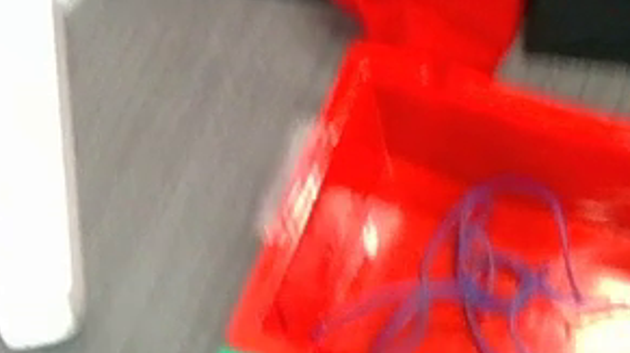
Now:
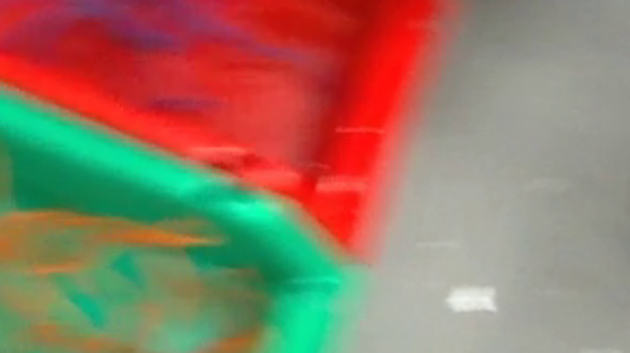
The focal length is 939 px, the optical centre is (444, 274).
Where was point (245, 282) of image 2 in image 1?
out of view
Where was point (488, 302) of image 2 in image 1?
out of view
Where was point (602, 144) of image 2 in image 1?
out of view
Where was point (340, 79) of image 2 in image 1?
out of view
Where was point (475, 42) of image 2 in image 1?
out of view
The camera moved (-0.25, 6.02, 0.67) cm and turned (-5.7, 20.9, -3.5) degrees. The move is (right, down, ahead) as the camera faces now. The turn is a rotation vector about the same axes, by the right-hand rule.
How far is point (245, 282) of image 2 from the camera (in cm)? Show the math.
In image 1: out of view, so can't triangulate
Depth ≈ 34.2 cm
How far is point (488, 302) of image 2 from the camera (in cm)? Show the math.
In image 1: out of view, so can't triangulate
Depth ≈ 39.3 cm
